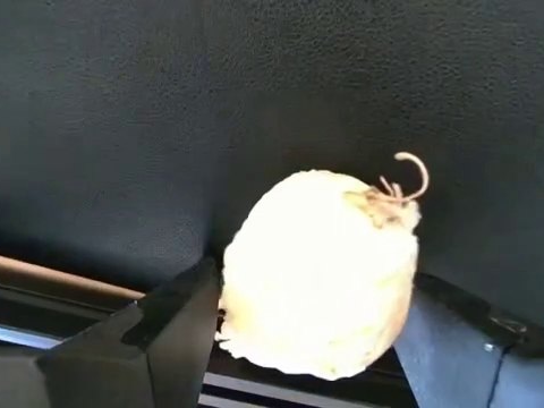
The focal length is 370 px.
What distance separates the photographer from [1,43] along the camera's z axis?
80mm

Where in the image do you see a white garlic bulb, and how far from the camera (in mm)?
[315, 272], 85 mm

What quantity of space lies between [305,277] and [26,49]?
0.267 ft

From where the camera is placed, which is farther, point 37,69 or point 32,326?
point 32,326

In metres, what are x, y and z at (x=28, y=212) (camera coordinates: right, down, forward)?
(-0.072, 0.003, 0.107)

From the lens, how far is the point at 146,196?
0.336 ft

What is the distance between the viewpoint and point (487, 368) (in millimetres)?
60

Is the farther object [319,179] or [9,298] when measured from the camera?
[9,298]

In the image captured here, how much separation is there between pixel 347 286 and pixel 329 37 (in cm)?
5.4

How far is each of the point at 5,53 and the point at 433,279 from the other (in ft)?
0.363

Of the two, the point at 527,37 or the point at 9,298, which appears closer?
the point at 527,37

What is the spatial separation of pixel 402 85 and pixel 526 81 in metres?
0.027

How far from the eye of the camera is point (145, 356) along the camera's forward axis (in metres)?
0.058

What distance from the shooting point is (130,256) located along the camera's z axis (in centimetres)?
11.6

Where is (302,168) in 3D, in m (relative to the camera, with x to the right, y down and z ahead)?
(0.008, -0.009, 0.094)

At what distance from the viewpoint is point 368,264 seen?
82 millimetres

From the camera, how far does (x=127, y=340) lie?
2.38 inches

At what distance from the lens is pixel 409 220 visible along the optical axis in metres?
0.090
